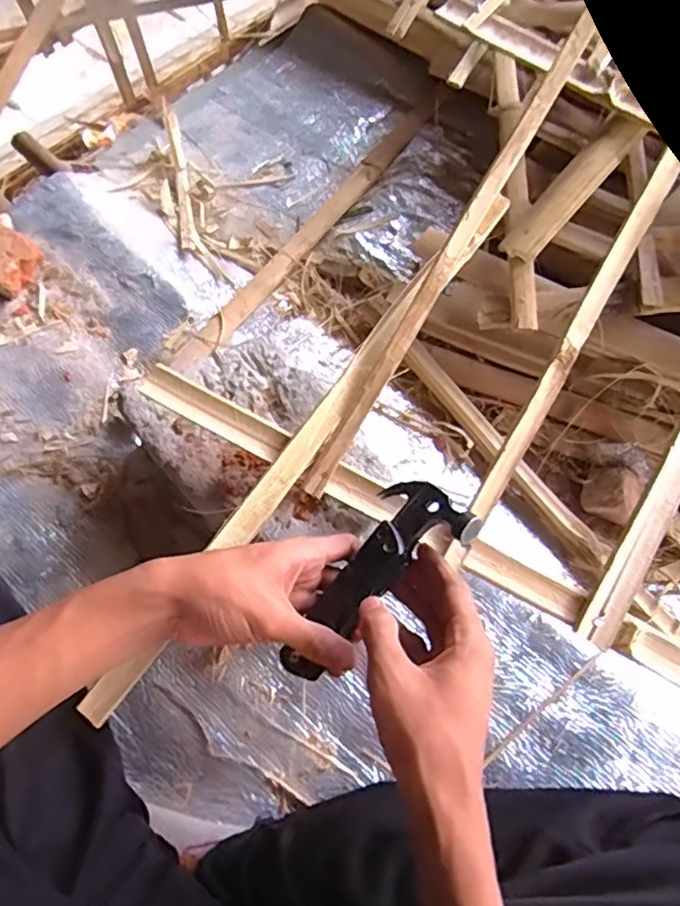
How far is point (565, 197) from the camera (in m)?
0.565
